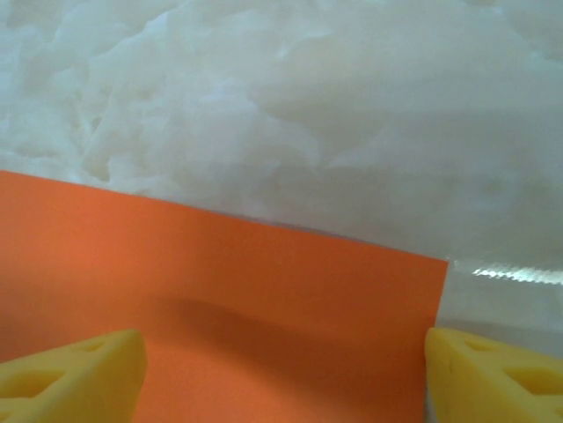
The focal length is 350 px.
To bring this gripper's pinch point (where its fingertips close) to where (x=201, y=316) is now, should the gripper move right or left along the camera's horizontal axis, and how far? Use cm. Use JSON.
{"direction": "left", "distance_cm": 2.6}

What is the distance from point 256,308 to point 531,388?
0.07 metres

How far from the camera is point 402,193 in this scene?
3.72 inches

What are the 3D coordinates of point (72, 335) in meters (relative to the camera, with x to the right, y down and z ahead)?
(-0.076, 0.043, 0.124)

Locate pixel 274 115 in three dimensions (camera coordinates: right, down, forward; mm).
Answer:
(-2, -30, 105)

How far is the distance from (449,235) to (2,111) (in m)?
0.17

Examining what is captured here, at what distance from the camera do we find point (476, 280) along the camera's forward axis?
89 mm

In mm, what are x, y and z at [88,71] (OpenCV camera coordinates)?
(-71, -53, 126)

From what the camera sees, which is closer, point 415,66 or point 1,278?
point 415,66

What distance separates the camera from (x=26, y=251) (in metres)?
0.13

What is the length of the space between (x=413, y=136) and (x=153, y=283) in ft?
0.30

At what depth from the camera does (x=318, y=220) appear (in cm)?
10.1

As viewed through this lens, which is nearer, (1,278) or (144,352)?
(144,352)

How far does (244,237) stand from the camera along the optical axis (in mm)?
107

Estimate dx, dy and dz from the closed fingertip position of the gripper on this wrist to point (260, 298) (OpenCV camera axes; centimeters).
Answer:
(-0.7, -1.0, 1.1)

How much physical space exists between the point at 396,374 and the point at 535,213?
55 millimetres

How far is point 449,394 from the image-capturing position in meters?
0.08

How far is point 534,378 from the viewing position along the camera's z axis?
7.0cm

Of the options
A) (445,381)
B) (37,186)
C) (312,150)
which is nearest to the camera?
(445,381)

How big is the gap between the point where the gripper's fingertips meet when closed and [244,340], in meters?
0.02

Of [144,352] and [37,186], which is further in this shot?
[37,186]

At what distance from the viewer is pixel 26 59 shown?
0.14 meters

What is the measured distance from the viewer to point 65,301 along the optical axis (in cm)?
12.5

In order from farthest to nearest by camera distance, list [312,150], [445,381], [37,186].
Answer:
[37,186], [312,150], [445,381]

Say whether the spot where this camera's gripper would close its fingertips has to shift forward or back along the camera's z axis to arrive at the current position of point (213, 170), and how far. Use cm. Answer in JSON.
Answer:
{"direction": "forward", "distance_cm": 1.8}

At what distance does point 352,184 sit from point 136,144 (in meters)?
0.07

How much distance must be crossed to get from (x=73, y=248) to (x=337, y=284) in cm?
9.6
